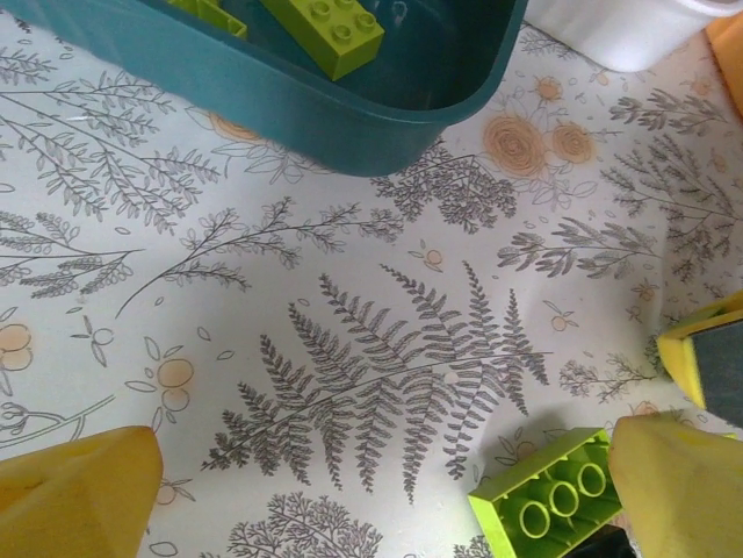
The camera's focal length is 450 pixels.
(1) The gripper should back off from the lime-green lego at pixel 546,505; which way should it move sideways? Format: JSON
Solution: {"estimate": "left"}
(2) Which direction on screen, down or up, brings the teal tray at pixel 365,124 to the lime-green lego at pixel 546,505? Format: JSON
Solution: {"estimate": "down"}
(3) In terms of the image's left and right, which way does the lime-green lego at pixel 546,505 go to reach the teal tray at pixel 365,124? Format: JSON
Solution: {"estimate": "left"}
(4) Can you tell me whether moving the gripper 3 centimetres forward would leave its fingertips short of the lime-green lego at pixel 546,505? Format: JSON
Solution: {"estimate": true}
